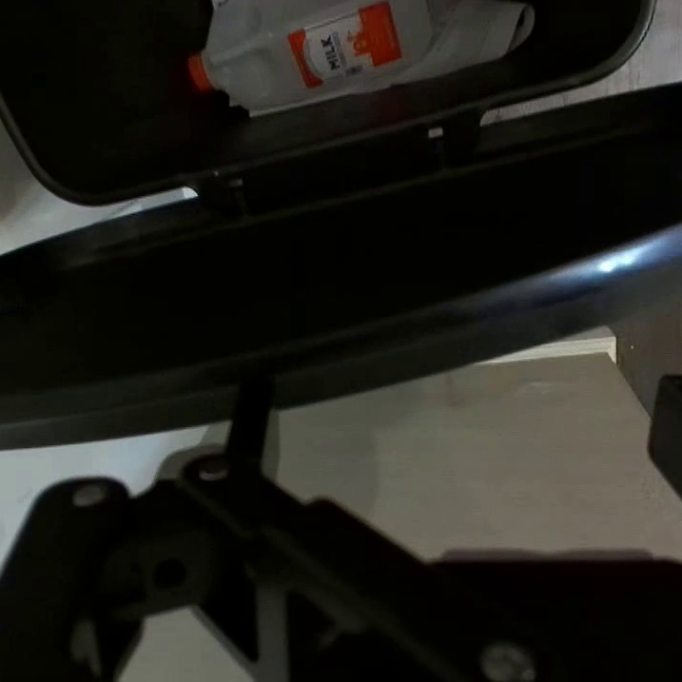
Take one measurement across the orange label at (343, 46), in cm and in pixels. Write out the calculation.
Real span: about 10.3 cm
Opposite edges: (297, 63), (395, 29)
Apparent span = sqrt((395 - 297)^2 + (63 - 29)^2) = 104 px
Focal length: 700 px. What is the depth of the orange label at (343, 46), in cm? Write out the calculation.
Depth = focal length * real span / apparent span = 700 * 10.3 / 104 = 69.3 cm
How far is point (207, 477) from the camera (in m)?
0.113
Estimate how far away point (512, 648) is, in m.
0.071
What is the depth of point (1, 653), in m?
0.078
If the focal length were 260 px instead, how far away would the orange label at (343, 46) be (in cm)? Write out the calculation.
Depth = focal length * real span / apparent span = 260 * 10.3 / 104 = 25.8 cm
